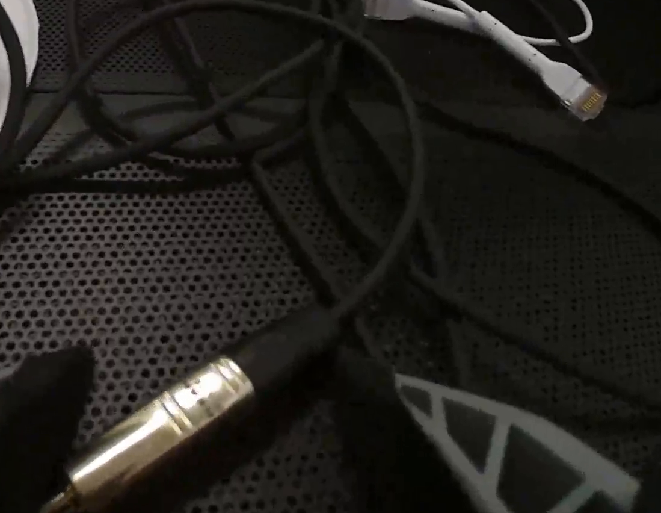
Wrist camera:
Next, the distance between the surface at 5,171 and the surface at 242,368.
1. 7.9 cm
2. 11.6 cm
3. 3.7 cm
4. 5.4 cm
1.
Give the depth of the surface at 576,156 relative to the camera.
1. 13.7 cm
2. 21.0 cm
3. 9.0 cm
2.
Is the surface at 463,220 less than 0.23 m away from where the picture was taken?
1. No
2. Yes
2.
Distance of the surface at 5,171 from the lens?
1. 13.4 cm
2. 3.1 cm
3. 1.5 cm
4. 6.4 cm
1.
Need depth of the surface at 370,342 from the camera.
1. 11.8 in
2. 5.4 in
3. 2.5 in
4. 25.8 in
2.
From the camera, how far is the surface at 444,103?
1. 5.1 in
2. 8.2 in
2.
